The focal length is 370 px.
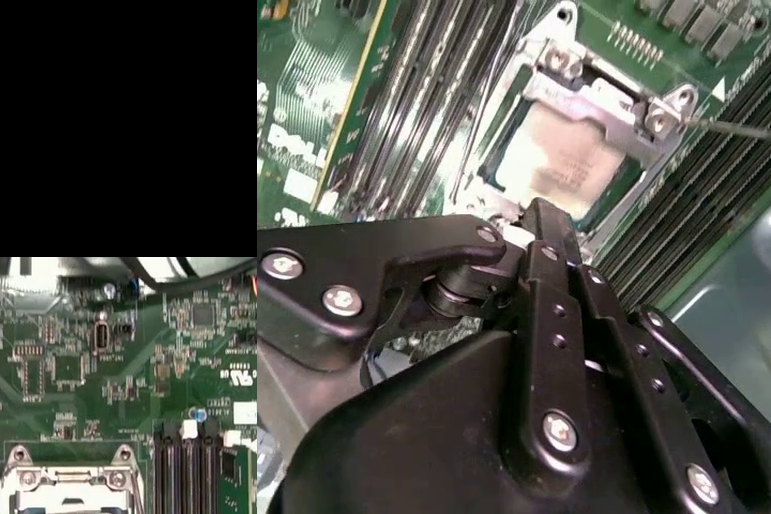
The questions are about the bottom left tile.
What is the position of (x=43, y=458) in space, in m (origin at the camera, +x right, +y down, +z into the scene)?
(-0.045, 0.038, 0.192)

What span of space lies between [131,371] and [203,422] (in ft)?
0.146

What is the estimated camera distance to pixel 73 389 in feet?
0.645

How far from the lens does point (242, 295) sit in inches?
8.57

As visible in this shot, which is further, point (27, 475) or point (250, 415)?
point (250, 415)

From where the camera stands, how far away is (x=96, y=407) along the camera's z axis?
199 mm

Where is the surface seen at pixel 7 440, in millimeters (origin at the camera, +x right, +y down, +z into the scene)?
(-63, 29, 188)

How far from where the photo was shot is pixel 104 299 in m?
0.202

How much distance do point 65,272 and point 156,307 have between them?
0.183 ft

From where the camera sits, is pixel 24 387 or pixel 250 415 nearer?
pixel 24 387

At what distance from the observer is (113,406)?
0.201 metres

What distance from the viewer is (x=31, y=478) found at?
0.184 meters

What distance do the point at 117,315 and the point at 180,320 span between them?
35 millimetres

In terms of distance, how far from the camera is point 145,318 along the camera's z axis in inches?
8.12

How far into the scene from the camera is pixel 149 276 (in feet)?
0.588

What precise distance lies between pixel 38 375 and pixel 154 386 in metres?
0.062

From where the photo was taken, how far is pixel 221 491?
202mm

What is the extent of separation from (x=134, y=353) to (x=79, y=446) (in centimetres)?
5.8

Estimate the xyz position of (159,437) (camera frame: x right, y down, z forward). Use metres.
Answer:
(0.016, 0.028, 0.203)
